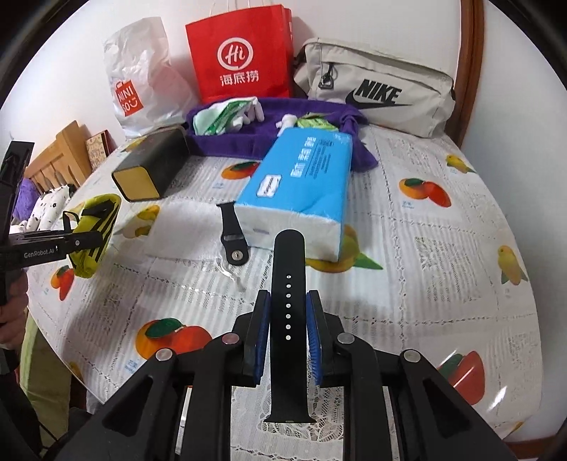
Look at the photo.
Prompt: Is it the blue tissue pack near column 301, row 180 or the purple cloth near column 248, row 142 that's closer to the camera? Tell me briefly.
Response: The blue tissue pack, I think.

Prompt: Which one is farther, camera-wise: the grey Nike bag near column 376, row 92 or the long black watch strap near column 288, row 255? Tell me briefly.
Response: That would be the grey Nike bag.

Prompt: Straight-line distance, the long black watch strap near column 288, row 255 to the point at column 159, row 240, in cm? Tell me briefly.
Response: That's roughly 17.3 centimetres.

Prompt: does the point at column 159, row 240 sit closer to the lens than the point at column 226, row 71 does
Reply YES or NO.
Response: YES

